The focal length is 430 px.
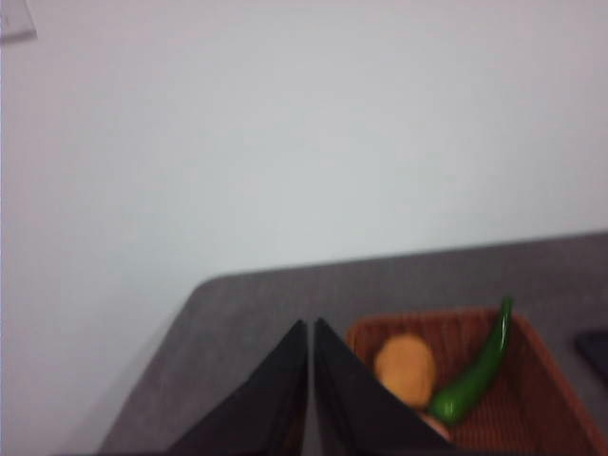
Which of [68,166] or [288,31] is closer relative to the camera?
[288,31]

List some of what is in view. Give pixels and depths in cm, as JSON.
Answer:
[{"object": "green pepper", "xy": [475, 381], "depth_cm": 42.5}, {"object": "brown wicker basket", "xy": [541, 400], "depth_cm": 39.2}, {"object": "orange-yellow fruit", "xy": [406, 367], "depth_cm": 42.1}]

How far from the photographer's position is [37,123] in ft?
2.33

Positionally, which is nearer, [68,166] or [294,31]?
[294,31]

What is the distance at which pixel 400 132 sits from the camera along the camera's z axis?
709mm

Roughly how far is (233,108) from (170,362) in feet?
1.31

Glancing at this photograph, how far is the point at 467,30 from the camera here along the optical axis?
2.141ft

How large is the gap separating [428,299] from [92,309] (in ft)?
2.07

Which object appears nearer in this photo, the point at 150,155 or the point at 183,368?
the point at 183,368

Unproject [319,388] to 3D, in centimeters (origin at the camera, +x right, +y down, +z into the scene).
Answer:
(0.2, 3.8, 10.2)

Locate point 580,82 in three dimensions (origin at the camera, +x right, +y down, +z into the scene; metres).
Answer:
(0.421, -0.229, 0.675)

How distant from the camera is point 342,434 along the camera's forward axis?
0.255 feet

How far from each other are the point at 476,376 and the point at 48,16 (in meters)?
0.76

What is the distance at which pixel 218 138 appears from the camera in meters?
0.72

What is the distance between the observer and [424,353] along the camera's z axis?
17.21 inches

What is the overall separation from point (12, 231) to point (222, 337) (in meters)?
0.46

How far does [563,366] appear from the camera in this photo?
480 millimetres

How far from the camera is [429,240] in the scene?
2.560 ft
